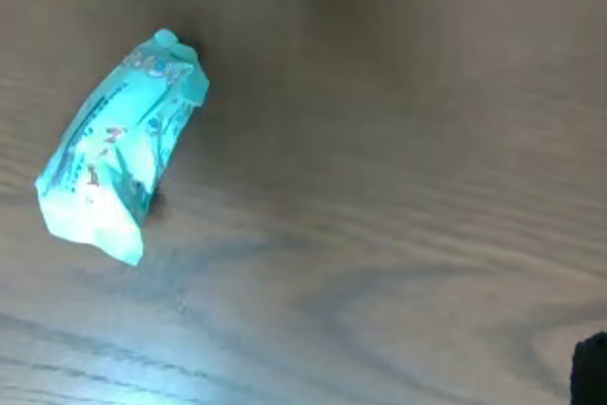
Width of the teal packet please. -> 5.2 cm
